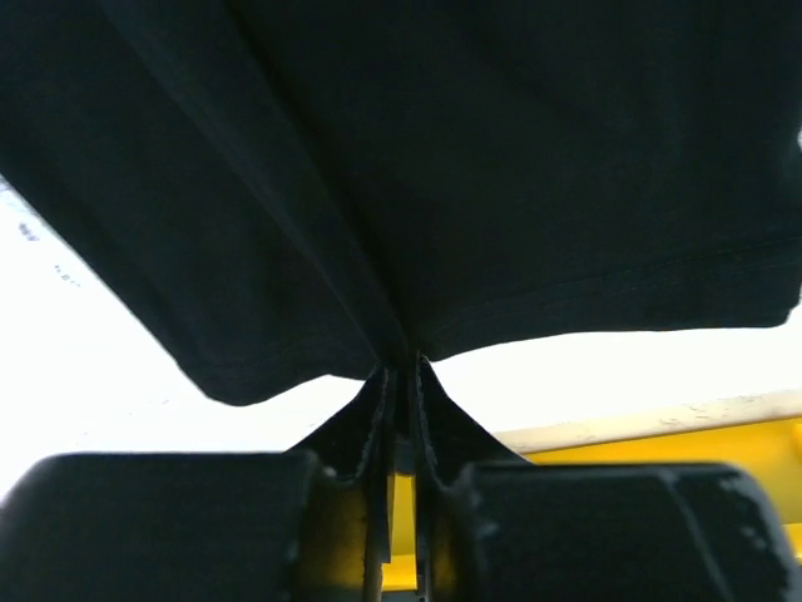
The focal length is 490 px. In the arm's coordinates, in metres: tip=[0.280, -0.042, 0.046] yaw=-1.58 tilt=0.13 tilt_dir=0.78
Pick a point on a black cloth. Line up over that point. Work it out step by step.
Black cloth: at (316, 187)
Spot straight below the gripper: (409, 309)
Error right in the image ≈ -0.025 m
Error up in the image ≈ 0.045 m
Image right, in the arm's axes = (cos(yaw), sin(yaw)) = (cos(-1.58), sin(-1.58)) = (-0.009, -1.000)
Image up, in the arm's axes = (-sin(yaw), cos(yaw)) = (1.000, -0.009)
Move = error right × image right + error up × image up = -0.025 × (-0.009, -1.000) + 0.045 × (1.000, -0.009) = (0.045, 0.025) m
Goal = tip + move = (0.280, -0.042) + (0.045, 0.025) = (0.325, -0.017) m
Distance to move = √(0.045² + 0.025²) = 0.051 m
Already lined up (within 0.02 m)? 0.051 ≥ 0.02, so no
